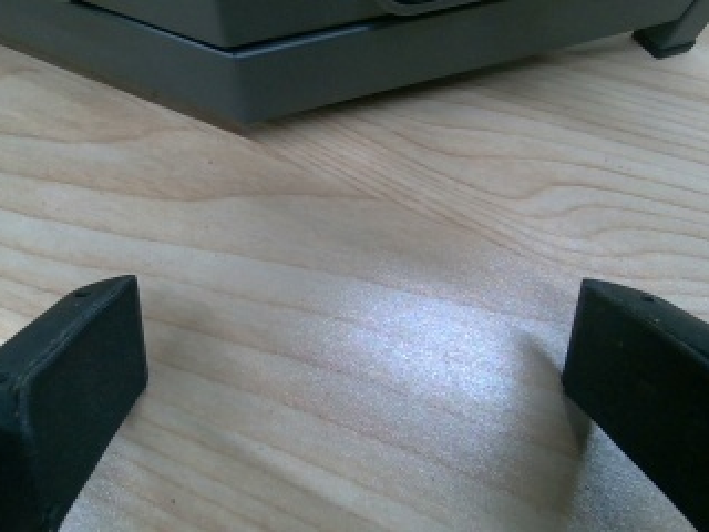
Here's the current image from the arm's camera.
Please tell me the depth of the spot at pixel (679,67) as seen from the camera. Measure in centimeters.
About 10.9 centimeters
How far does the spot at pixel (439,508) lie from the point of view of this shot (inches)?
About 2.4 inches
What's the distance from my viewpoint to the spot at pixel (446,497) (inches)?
About 2.5 inches
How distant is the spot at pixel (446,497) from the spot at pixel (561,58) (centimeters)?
About 9.3 centimeters
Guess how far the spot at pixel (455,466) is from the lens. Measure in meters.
About 0.065 meters
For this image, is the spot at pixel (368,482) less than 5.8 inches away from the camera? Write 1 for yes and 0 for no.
1
